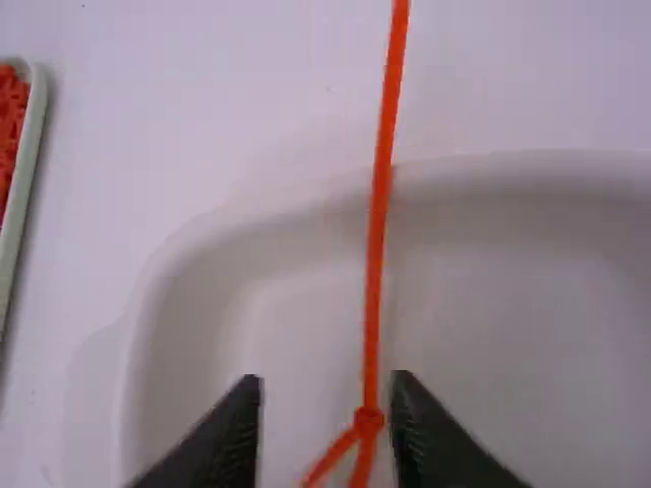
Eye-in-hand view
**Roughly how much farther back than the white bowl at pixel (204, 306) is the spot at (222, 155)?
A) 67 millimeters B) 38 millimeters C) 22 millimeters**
B

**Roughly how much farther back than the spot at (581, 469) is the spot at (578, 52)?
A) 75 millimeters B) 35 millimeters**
B

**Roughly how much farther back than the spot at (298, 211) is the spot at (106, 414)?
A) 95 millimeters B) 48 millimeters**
B

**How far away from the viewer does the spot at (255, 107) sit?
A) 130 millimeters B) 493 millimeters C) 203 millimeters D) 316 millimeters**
C

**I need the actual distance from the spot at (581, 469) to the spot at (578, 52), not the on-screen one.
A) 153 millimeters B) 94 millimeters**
A

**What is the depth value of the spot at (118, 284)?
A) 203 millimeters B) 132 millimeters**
A

